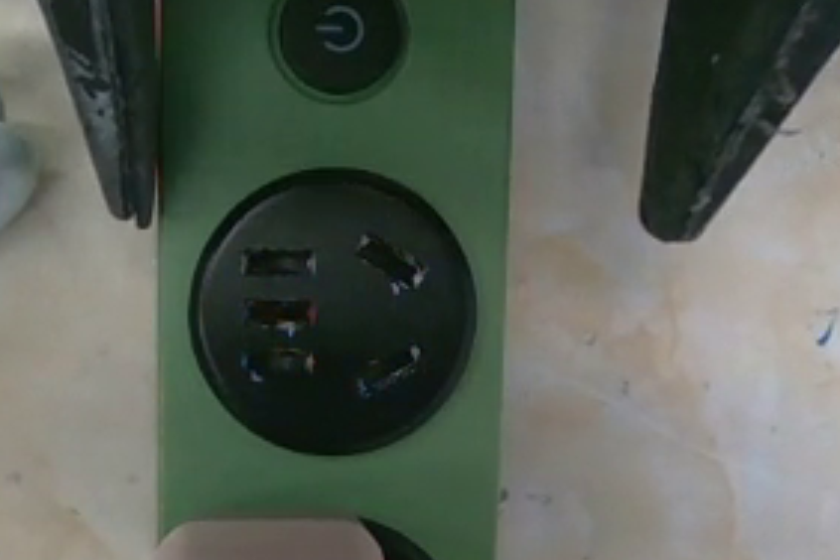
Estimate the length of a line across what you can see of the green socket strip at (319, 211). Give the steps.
Actual span ≈ 4.3 cm
Opposite edges: (165, 211), (508, 213)
Span in pixels = √((508 − 165)² + (213 − 211)²) = 343 px
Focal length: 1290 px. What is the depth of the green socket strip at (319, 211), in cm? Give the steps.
Depth = focal length × actual span / span in pixels = 1290 × 4.3 / 343 = 16.2 cm
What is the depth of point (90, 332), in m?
0.198
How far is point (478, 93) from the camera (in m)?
0.160
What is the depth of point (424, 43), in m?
0.158
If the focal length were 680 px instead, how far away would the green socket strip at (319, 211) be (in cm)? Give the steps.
Depth = focal length × actual span / span in pixels = 680 × 4.3 / 343 = 8.5 cm
